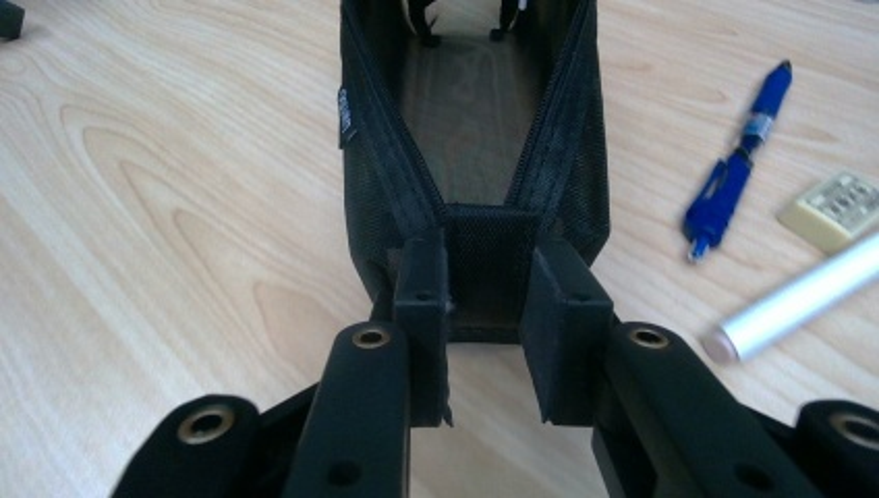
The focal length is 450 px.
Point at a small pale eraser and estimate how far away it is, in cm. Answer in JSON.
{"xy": [838, 208], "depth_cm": 17.1}
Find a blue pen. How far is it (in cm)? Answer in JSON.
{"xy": [730, 181], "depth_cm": 18.5}
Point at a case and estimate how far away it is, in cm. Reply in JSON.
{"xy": [471, 125], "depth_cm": 22.4}
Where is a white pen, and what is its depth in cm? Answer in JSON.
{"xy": [809, 297], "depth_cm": 15.3}
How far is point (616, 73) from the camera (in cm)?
24.5
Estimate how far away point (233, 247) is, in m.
0.187
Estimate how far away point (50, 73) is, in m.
0.264
